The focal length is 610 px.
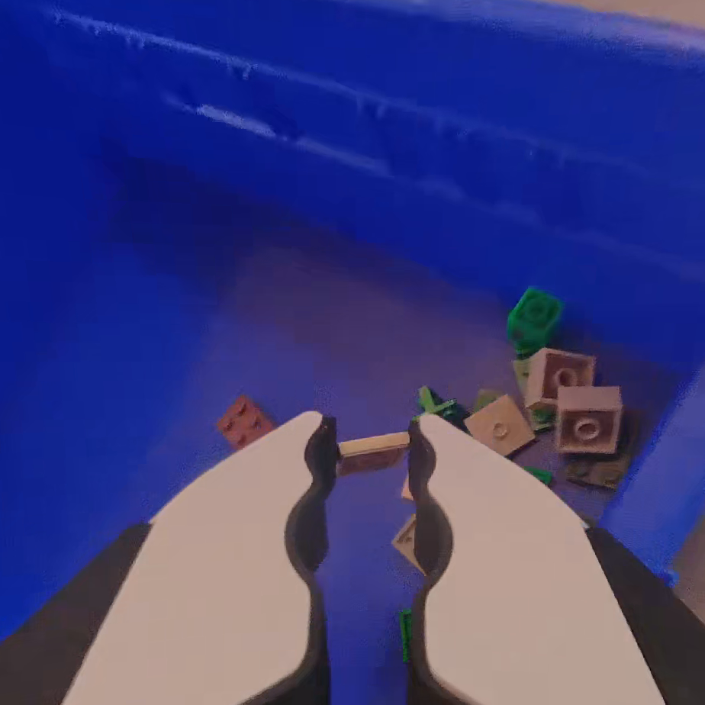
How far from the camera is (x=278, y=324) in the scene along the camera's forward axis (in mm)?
245

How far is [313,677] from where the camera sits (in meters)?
0.07

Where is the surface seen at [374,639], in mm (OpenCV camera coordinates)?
(7, 94, 185)

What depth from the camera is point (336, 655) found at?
0.19m

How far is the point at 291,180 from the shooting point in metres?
0.23

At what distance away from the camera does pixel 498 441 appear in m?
0.19

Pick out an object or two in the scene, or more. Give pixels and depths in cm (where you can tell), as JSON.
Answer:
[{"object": "green brick", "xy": [538, 317], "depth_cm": 18.5}, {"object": "thin tan plate", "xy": [374, 442], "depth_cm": 13.3}, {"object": "blue bin", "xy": [437, 178], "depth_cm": 16.8}, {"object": "small brown plate", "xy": [245, 423]}]

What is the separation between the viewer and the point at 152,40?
0.661 feet

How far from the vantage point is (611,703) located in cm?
6.1

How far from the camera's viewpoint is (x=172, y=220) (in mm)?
291

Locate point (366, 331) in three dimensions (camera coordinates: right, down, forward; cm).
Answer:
(0.6, -0.5, 22.6)
